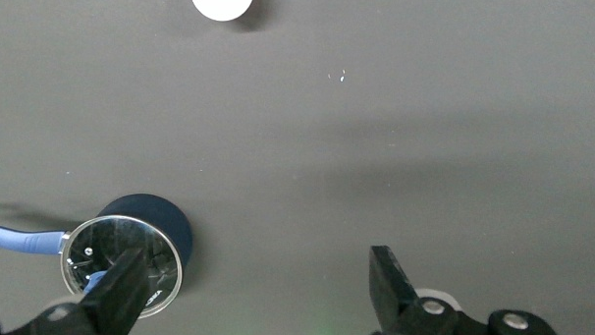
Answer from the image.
Where does the dark blue pot near (168, 227) sit, left or right, with respect to the gripper?
A. right B. left
-> B
